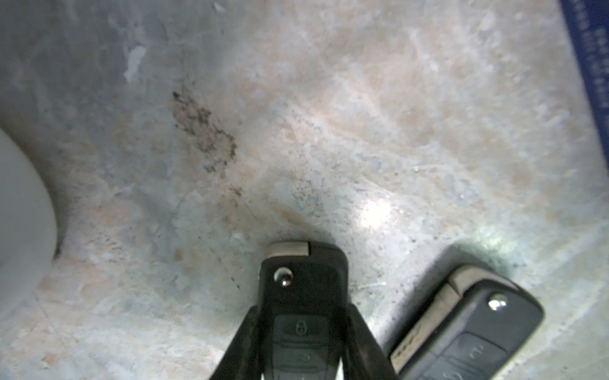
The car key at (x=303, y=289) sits 0.076 meters from the camera.
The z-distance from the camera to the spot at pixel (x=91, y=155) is 0.078 meters.
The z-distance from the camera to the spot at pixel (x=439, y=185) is 0.081 meters.
